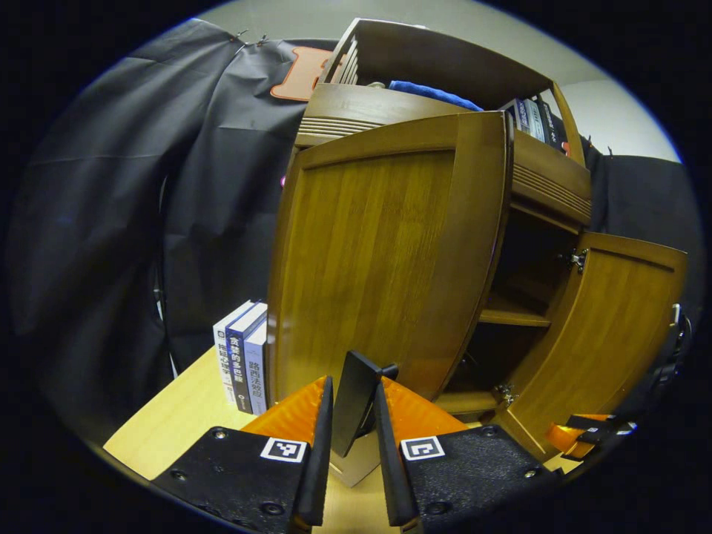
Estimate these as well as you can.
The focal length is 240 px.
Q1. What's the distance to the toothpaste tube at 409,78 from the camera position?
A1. no toothpaste tube visible

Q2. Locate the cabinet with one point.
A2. 530,185

